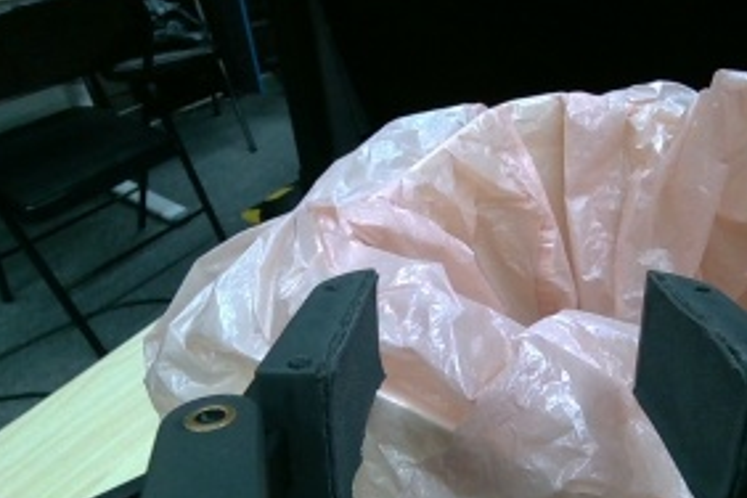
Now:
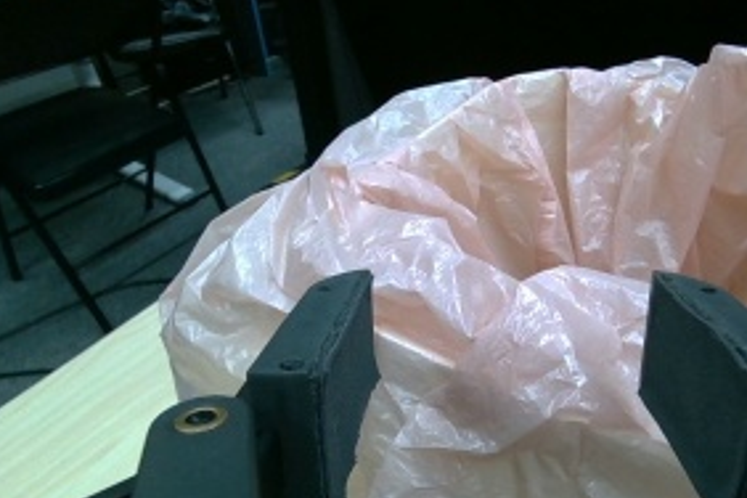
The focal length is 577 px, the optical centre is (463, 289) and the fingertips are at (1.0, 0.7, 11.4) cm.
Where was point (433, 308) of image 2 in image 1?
[430, 366]
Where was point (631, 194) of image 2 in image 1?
[633, 222]
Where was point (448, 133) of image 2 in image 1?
[443, 164]
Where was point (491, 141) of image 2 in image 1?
[487, 170]
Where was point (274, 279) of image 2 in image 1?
[259, 330]
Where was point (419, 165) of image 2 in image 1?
[413, 199]
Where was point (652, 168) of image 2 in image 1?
[654, 195]
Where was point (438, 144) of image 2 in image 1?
[432, 175]
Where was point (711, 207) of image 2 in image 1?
[715, 235]
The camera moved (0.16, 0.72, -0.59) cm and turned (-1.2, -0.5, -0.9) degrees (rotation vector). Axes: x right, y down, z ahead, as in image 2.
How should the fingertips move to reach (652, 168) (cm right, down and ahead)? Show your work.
Same point in image 1: (654, 195)
Lens distortion: small
With the camera's turn undone = (654, 195) rotated by (1.2, 0.5, 0.9) degrees = (662, 185)
Shift in y = 185 - 168 = 17 px
Pixels from centre = 185 - 289 = -104 px
Depth = (focal length * move down - pixels from centre * move ahead) / shift = (577 * 0.72 - (-104) * (-0.59)) / 17 = (415.44 - 61.36) / 17 = 354.08 / 17 = 20.8 cm
Right of the camera = (x - centre x) * depth / focal length = (652 - 463) * 20.8 / 577 = 6.8 cm
Down from the camera = (y - centre y) * depth / focal length = (168 - 289) * 20.8 / 577 = -4.4 cm
Offset = (right, down, depth) - fingertips = (6.8, -4.4, 20.8) - (1.0, 0.7, 11.4) = (5.8, -5.1, 9.4) cm
Between the fingers? no
